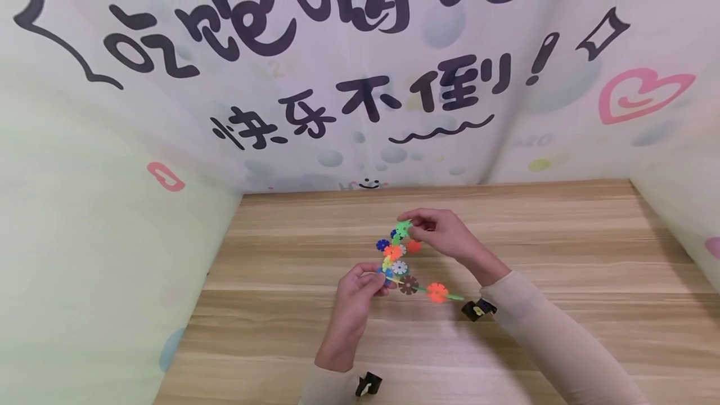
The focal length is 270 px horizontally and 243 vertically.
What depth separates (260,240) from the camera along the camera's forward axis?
2.220ft

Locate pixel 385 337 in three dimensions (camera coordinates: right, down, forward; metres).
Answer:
(0.044, 0.272, 0.489)

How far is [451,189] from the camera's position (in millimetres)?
720

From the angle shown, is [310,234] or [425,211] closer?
[425,211]

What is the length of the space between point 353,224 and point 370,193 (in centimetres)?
11.5

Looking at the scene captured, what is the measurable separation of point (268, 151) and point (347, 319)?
1.373 ft

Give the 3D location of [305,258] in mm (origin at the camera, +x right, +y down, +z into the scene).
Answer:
(-128, 142, 623)

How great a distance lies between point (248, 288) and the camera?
594 millimetres

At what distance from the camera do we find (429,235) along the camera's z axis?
17.31 inches

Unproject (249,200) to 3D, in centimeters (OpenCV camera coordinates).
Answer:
(-32.1, -0.5, 77.3)

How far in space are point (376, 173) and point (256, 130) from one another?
11.70 inches

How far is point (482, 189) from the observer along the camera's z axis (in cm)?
71.3

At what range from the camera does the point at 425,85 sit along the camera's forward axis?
448 millimetres

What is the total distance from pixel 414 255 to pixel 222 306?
1.427ft

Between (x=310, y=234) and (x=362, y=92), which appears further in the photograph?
(x=310, y=234)

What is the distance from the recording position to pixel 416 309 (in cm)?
52.3

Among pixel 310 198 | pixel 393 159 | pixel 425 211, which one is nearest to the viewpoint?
pixel 425 211

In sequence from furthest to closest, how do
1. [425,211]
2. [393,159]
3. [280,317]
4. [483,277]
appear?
[393,159]
[280,317]
[425,211]
[483,277]

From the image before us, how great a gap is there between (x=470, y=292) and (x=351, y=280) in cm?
24.4

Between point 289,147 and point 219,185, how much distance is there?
0.21 m

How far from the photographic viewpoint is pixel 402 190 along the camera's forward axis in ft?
2.40

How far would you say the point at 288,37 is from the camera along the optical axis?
0.39 m

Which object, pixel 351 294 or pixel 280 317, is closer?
pixel 351 294
